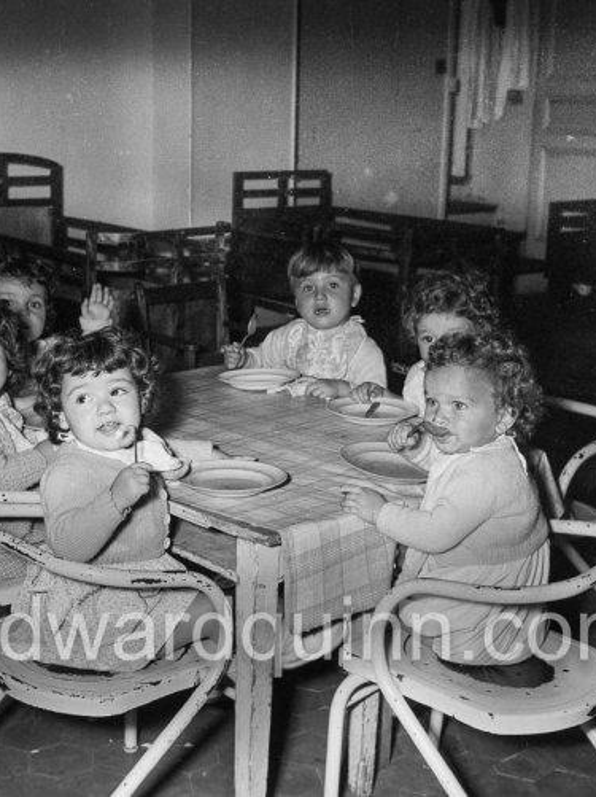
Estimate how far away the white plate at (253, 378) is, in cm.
310.2
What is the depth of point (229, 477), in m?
2.299
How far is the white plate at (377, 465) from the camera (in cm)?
241.2
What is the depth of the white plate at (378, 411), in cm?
280.1
